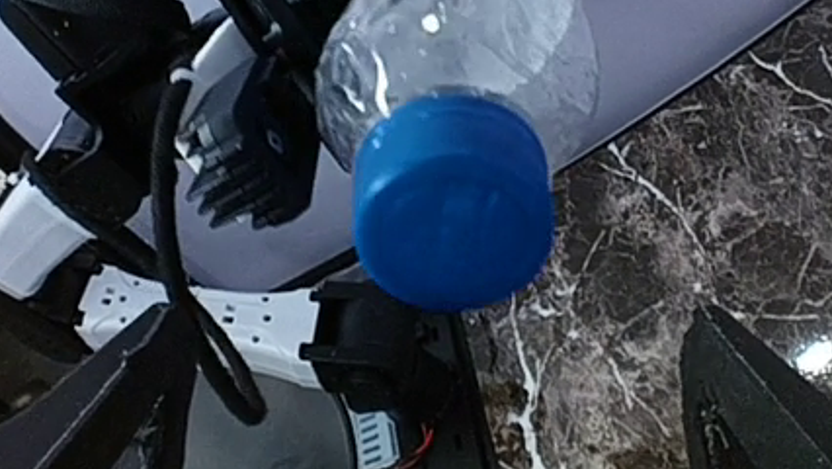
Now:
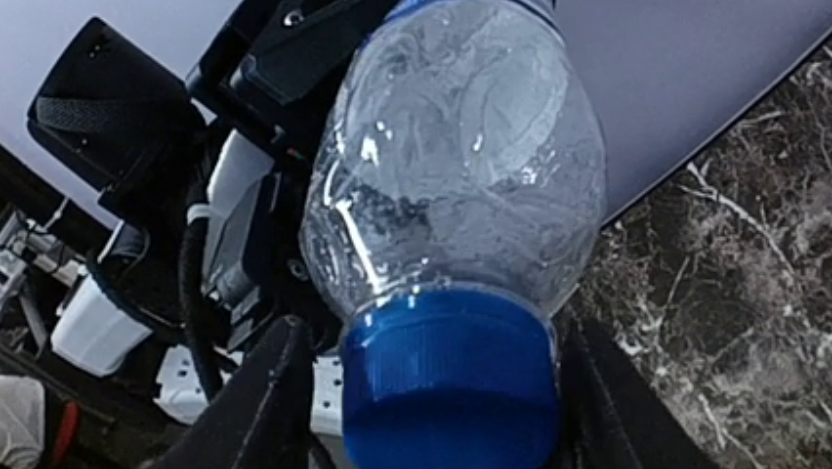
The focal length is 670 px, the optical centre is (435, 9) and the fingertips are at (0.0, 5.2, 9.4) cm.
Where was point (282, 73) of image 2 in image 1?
out of view
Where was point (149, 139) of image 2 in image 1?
[131, 32]
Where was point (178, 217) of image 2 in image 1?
[141, 109]
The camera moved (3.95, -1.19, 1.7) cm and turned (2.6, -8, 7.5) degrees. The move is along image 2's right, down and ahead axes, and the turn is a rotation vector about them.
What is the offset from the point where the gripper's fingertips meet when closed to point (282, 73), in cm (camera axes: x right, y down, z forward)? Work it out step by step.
In image 1: out of view, so can't triangulate
Depth by eye ≈ 20.5 cm
Right of the camera = (x - centre x) · depth / focal length = (282 - 435) · 20.5 / 670 = -4.7 cm
Down from the camera = (y - centre y) · depth / focal length = (73 - 9) · 20.5 / 670 = 2.0 cm
Offset = (right, down, depth) - fingertips = (-4.7, 2.0, 20.5) - (0.0, 5.2, 9.4) = (-4.7, -3.2, 11.1) cm
Between the fingers? no
